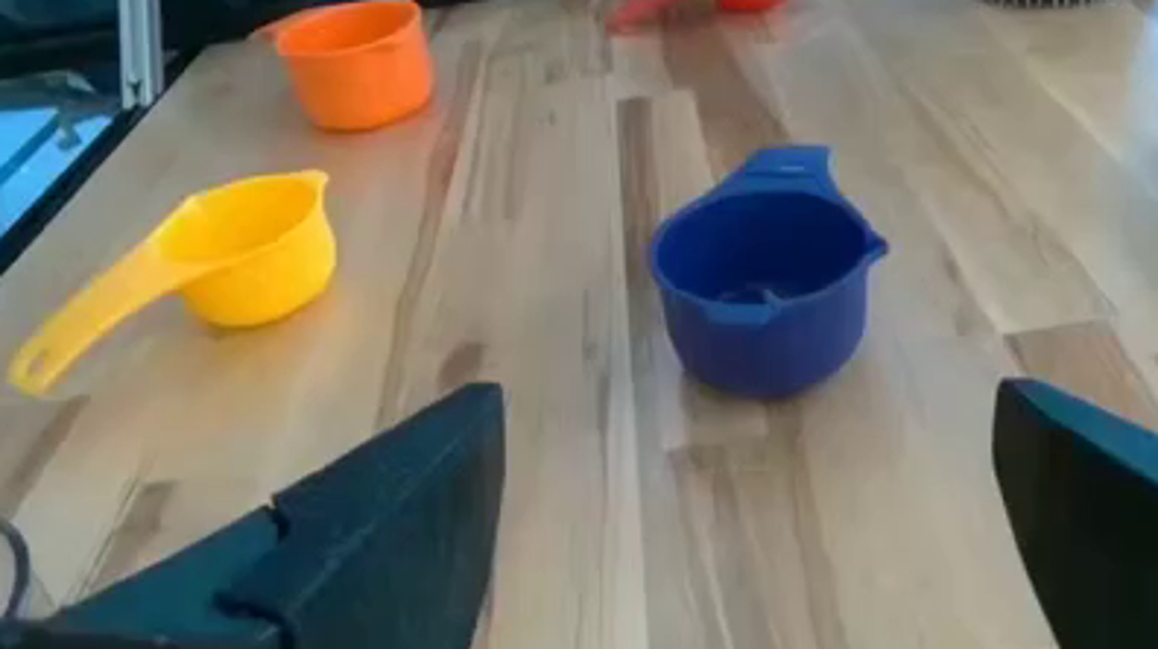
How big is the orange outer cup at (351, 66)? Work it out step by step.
Physical span ≈ 7.6 cm
Edges: (293, 80), (424, 49)
Span in the image = sqrt((424 - 293)^2 + (80 - 49)^2) = 135 px
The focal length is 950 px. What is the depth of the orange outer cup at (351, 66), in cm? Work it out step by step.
Distance = focal length * physical span / span in the image = 950 * 7.6 / 135 = 53.5 cm
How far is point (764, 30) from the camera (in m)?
0.605
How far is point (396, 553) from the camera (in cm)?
7.4
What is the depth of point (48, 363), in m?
0.356
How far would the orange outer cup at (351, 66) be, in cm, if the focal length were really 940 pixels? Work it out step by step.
Distance = focal length * physical span / span in the image = 940 * 7.6 / 135 = 52.9 cm
